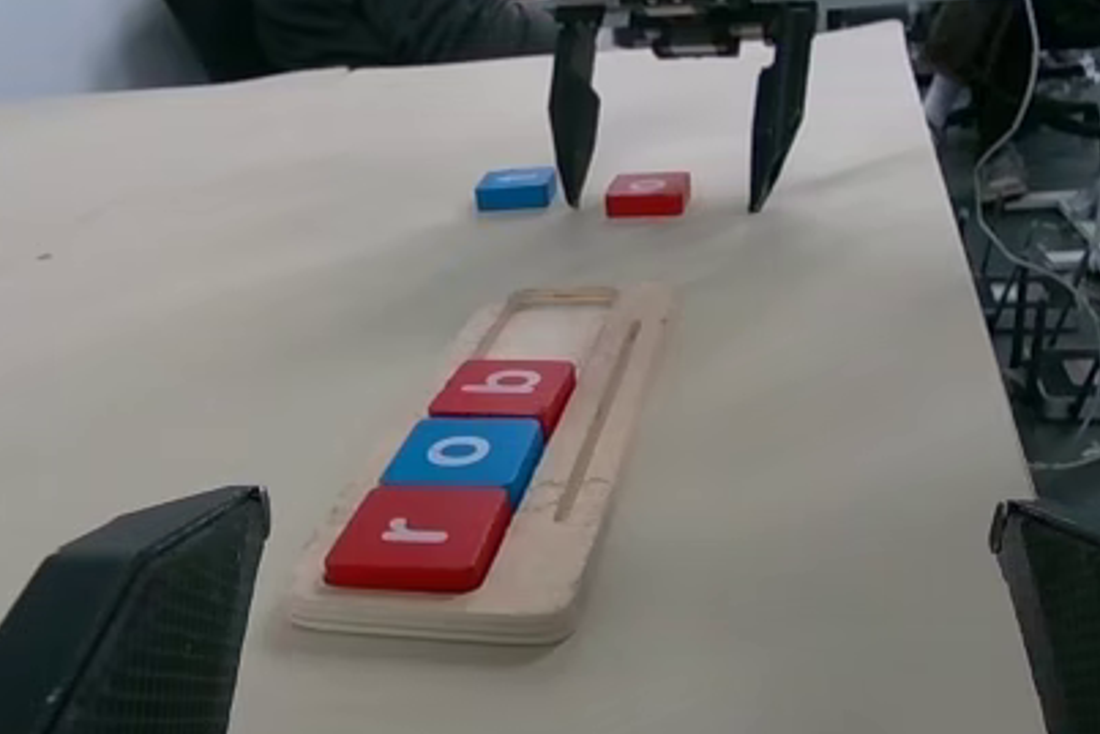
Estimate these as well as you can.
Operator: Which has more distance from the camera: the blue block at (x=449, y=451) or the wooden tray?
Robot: the wooden tray
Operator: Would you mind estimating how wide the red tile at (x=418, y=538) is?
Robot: 30 millimetres
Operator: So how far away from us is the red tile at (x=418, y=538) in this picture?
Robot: 202 millimetres
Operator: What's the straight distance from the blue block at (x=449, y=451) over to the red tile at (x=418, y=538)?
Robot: 33 millimetres
